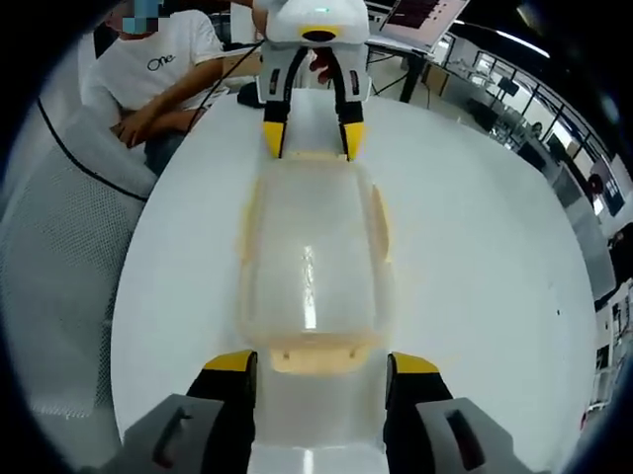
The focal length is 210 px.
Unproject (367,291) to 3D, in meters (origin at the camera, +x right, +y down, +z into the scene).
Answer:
(0.037, 0.030, 0.152)

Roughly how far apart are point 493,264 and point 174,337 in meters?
0.319

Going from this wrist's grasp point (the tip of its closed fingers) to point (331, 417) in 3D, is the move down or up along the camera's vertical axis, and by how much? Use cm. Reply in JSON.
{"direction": "down", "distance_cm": 5.6}

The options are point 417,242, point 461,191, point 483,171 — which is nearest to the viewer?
point 417,242

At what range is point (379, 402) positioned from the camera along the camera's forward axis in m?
0.114

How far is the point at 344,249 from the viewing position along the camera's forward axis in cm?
16.7

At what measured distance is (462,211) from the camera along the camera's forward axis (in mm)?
207

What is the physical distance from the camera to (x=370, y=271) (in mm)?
160

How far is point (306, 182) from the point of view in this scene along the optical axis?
0.652 feet

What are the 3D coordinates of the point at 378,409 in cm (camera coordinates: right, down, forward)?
(4.3, 11.0, 11.2)

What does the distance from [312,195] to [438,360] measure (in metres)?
0.184

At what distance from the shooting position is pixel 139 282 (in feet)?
0.444

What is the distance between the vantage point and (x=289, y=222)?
17.5 cm

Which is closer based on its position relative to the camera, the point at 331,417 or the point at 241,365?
the point at 241,365

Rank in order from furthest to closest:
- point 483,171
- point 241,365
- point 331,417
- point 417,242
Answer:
point 483,171 > point 417,242 > point 331,417 > point 241,365

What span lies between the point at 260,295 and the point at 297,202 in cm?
9.0

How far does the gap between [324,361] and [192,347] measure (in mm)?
96

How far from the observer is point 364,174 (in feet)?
0.699

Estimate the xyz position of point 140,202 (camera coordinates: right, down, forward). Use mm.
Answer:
(-214, -60, 180)

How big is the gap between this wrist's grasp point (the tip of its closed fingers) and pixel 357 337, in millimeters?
19

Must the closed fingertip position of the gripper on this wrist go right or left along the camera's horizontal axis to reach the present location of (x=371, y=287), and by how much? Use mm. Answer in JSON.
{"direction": "right", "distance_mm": 30}

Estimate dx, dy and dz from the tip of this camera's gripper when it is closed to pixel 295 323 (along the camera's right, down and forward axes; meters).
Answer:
(-0.027, -0.007, 0.009)

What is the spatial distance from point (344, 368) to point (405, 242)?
0.119 metres

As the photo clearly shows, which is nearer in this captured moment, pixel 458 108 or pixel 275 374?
pixel 275 374

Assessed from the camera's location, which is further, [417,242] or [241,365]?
[417,242]

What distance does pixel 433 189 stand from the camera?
0.714 ft

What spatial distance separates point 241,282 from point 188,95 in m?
0.678
